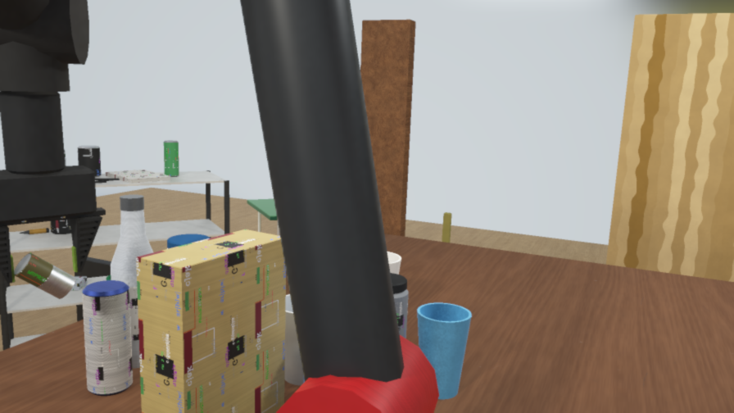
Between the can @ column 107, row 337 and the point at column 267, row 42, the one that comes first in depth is the point at column 267, row 42.
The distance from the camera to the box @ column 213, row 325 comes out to 23.0 in.
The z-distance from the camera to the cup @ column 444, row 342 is 28.8 in.
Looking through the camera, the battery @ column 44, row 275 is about 23.2 in away.
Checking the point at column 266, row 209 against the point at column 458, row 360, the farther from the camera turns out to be the point at column 266, row 209.
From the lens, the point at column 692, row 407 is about 29.8 in away.
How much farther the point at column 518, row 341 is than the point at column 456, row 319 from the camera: 6.4 in.
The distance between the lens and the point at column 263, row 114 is 14.7 in.
